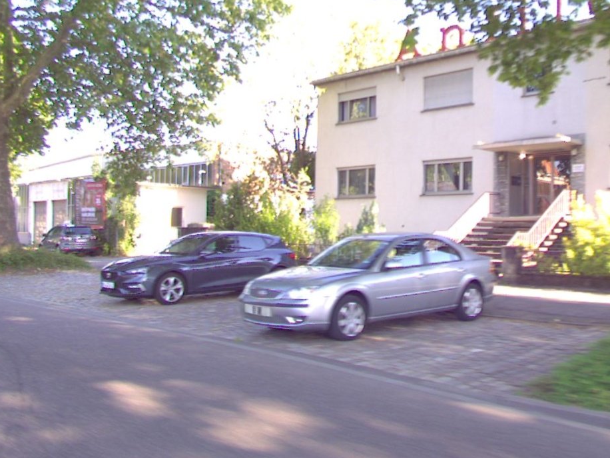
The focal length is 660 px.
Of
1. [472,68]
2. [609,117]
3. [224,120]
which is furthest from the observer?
[224,120]

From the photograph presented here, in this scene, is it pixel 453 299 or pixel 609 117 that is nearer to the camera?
pixel 453 299

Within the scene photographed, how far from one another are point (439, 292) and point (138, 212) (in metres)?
27.4

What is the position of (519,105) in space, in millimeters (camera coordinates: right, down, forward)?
(7381, -4152, 21948)

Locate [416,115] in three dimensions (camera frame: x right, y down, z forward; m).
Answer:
(4.41, -4.32, 25.66)

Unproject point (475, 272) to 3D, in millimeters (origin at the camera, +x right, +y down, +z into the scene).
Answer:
(2832, 708, 10752)

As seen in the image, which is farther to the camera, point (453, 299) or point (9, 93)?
point (9, 93)

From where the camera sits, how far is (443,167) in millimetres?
25060

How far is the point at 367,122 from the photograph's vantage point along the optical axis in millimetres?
27799

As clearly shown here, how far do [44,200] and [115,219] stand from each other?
133ft

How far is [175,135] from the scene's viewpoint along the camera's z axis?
27.1 metres

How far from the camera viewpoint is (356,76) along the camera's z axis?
2831 centimetres

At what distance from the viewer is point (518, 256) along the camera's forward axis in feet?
53.6

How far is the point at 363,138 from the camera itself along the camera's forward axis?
27.9m

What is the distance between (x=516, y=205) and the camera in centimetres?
2279

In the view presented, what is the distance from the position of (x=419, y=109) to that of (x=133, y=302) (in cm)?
1557

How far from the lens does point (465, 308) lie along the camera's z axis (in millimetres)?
10566

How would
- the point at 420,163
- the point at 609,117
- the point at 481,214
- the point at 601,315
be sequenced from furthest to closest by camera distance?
the point at 420,163 → the point at 481,214 → the point at 609,117 → the point at 601,315

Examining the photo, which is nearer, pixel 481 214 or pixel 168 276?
pixel 168 276

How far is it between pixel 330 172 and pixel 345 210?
1962mm

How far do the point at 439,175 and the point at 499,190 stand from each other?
310cm

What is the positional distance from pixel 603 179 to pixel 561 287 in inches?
254

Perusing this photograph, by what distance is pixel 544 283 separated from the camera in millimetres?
15713
